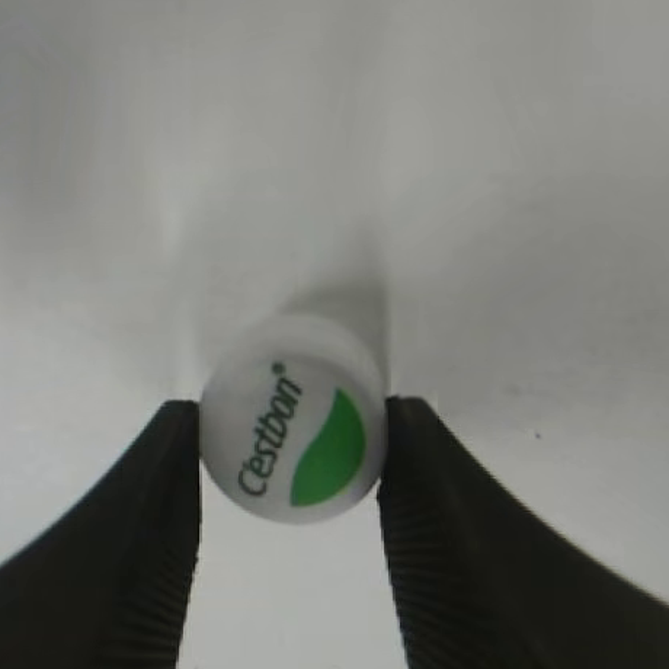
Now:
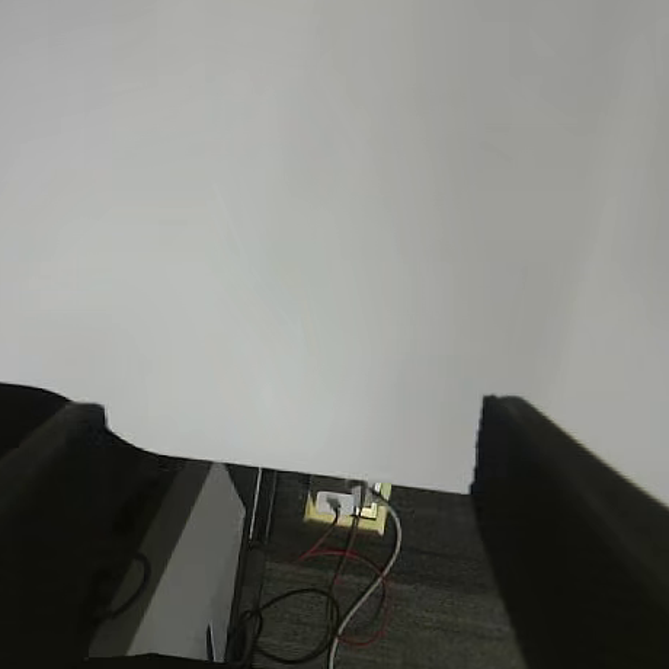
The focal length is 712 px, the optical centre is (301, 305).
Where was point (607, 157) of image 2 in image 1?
out of view
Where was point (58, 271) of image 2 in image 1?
out of view
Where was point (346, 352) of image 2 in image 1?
out of view
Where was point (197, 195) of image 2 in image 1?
out of view
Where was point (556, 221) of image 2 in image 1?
out of view
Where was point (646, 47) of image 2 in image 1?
out of view
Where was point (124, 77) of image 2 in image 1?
out of view
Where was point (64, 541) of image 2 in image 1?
on the gripper
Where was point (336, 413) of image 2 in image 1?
out of view
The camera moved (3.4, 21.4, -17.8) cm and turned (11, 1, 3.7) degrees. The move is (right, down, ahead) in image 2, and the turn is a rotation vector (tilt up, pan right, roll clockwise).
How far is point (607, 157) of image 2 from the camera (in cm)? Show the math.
In image 1: out of view, so can't triangulate
Estimated depth ≈ 30.6 cm
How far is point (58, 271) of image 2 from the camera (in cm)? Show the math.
In image 1: out of view, so can't triangulate
Estimated depth ≈ 32.1 cm
